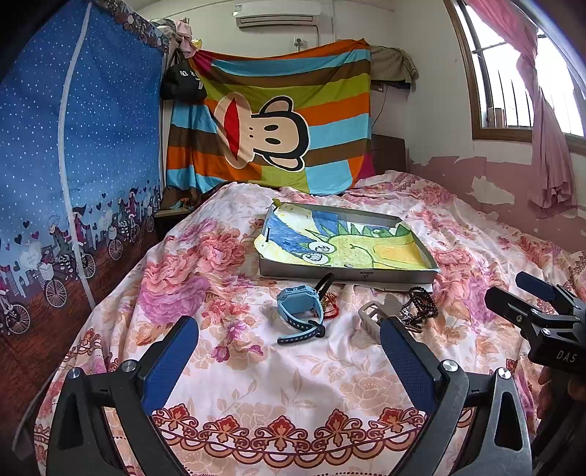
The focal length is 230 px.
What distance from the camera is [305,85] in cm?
141.2

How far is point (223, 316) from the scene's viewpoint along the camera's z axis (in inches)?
10.58

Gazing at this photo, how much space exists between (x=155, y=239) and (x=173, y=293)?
3.276 ft

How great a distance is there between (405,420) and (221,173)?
1424mm

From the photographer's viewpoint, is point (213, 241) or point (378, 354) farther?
point (213, 241)

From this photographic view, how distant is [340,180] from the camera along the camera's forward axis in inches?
53.28

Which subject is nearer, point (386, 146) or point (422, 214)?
point (422, 214)

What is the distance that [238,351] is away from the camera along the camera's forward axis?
0.230m

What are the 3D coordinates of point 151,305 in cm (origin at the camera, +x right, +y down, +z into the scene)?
(-20.5, 7.4, 28.5)

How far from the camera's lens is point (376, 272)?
36.9 centimetres

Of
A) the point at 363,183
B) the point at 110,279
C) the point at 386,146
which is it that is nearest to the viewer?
the point at 110,279

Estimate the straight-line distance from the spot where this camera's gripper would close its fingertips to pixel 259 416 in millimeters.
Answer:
119

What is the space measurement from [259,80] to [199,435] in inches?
74.96

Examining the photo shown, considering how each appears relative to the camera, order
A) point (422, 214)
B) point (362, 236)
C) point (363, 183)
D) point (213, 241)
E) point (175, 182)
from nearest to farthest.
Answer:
point (213, 241) → point (362, 236) → point (422, 214) → point (175, 182) → point (363, 183)

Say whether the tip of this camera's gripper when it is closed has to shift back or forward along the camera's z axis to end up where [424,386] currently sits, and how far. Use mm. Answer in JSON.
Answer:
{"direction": "back", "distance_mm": 71}

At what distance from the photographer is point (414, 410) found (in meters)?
0.129

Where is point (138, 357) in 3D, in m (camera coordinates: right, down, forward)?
(-0.164, 0.111, 0.187)

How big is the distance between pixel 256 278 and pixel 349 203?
0.729 metres

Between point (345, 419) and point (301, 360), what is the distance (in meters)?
0.103

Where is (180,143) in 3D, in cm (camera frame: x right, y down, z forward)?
(-73.2, -75.4, 125.4)

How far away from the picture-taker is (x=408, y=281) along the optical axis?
0.384 meters

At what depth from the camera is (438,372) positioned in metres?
0.059

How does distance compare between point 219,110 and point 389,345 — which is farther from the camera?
point 219,110

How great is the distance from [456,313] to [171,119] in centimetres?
172.9

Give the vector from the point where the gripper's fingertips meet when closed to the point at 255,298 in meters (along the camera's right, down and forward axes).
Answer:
(-0.048, 0.027, 0.185)

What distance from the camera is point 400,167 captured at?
1777 millimetres

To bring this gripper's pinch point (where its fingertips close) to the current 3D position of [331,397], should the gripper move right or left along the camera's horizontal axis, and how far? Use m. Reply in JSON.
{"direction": "right", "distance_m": 0.037}
